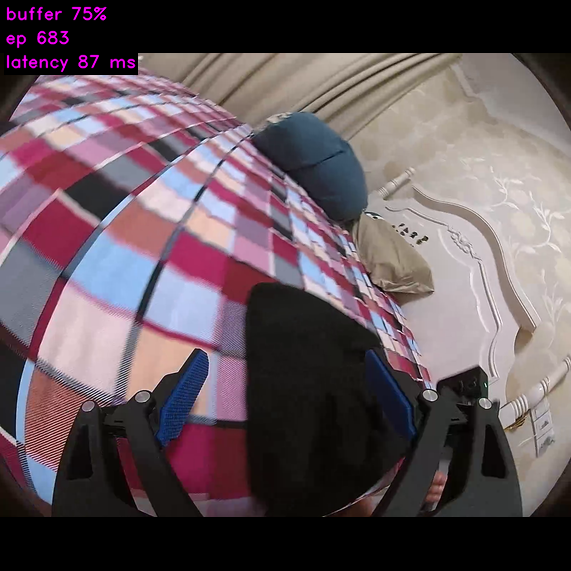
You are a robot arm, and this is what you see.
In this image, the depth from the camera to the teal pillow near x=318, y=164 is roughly 0.701 meters.
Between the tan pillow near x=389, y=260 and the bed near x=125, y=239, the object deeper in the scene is the tan pillow.
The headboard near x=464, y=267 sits 0.718 meters from the camera.
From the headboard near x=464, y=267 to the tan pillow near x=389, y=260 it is 0.394 meters.
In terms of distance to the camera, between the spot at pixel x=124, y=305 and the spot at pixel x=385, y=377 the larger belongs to the spot at pixel x=124, y=305.
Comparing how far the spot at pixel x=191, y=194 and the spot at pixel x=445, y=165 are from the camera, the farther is the spot at pixel x=445, y=165.
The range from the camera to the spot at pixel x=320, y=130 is 0.649 meters.
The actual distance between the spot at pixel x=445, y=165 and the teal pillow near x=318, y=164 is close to 1.133 meters.
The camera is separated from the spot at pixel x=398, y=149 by 1.216 meters.
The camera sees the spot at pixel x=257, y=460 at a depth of 0.129 meters.
